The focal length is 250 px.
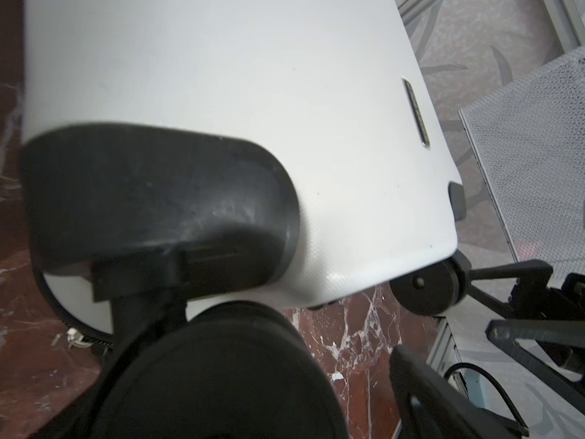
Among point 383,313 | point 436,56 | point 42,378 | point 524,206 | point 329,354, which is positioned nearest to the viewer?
point 42,378

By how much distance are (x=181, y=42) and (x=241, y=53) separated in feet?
0.09

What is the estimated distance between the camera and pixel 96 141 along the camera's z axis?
0.188 ft

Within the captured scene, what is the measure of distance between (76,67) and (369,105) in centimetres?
16.3

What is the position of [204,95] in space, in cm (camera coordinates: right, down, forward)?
(-3.4, -4.4, 9.1)

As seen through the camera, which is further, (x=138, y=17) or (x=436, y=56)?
(x=436, y=56)

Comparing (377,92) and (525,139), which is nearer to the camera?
(377,92)

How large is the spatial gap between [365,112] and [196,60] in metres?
0.12

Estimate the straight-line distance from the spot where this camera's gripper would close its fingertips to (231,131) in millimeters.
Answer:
84

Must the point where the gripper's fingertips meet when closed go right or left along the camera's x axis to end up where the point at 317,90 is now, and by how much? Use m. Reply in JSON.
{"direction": "right", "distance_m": 0.023}

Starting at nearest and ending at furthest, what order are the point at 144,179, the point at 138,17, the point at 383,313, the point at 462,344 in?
the point at 144,179 → the point at 138,17 → the point at 383,313 → the point at 462,344

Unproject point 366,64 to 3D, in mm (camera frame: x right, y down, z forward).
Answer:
(55, -110, 193)

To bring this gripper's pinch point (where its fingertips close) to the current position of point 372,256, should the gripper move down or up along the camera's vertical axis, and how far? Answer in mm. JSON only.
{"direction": "up", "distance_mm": 32}

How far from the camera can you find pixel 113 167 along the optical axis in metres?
0.06

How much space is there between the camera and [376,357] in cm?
46.6

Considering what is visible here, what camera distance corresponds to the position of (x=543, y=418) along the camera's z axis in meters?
0.64

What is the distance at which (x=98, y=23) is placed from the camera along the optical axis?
0.245 ft

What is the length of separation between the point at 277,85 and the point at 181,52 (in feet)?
0.15

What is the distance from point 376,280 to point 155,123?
12.1 cm

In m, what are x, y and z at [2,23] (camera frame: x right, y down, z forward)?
(-0.259, -0.164, 0.197)

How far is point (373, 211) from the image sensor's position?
145 millimetres

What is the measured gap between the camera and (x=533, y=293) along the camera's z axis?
0.872 ft

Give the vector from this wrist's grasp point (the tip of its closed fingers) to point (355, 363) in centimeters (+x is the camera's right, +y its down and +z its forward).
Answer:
(11.1, 17.3, 32.7)

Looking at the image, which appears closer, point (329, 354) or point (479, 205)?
point (329, 354)

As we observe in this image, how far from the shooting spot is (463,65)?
593 millimetres

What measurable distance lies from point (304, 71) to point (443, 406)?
0.14 m

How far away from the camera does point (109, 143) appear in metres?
0.06
